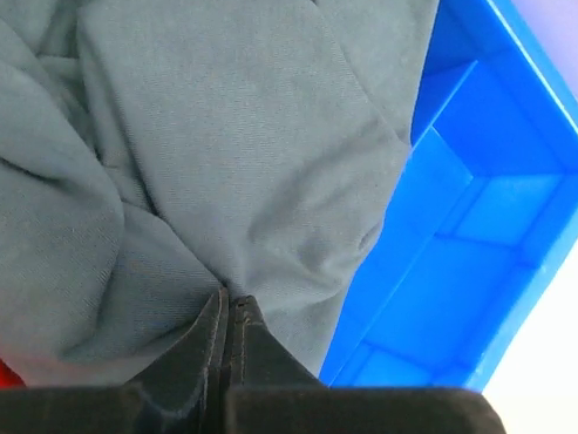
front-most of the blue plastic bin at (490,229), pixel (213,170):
Pixel (213,170)
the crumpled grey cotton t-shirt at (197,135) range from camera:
5.7 inches
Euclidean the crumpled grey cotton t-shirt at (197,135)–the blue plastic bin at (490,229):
7.4 inches
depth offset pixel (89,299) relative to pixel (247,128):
-1.1 inches
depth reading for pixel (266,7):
6.0 inches
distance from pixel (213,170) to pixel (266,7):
2.2 inches
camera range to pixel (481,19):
8.1 inches
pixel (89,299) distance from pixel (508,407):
13.1 inches
